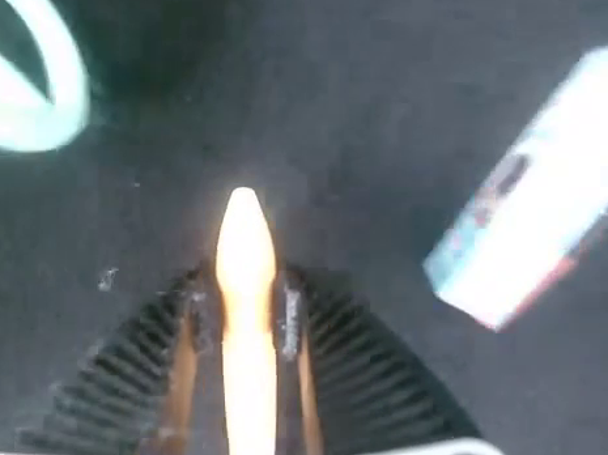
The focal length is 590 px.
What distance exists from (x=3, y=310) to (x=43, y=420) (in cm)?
8.5

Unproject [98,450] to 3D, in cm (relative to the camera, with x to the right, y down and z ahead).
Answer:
(-2.9, 3.1, 8.3)

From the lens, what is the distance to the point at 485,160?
137mm

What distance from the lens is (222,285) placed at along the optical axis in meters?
0.13

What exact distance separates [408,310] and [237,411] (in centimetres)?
5.1

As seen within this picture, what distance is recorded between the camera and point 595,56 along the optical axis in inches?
4.80

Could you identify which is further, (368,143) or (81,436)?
(368,143)

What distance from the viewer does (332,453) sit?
83 mm

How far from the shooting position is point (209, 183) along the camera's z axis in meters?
0.14

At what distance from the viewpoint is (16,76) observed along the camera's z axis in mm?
124

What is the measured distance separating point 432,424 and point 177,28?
90 mm

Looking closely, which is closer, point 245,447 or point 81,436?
point 81,436

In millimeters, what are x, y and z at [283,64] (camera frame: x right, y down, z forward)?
(-5, -35, 126)

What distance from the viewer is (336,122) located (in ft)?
0.44

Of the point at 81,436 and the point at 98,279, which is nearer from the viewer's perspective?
the point at 81,436

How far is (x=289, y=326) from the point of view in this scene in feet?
0.40

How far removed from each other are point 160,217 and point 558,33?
99 millimetres

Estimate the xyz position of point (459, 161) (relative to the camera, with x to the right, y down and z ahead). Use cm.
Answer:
(3.6, -1.5, 13.8)

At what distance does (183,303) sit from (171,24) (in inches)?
2.28

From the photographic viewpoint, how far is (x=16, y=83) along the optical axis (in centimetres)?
12.4

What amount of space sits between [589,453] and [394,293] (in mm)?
81
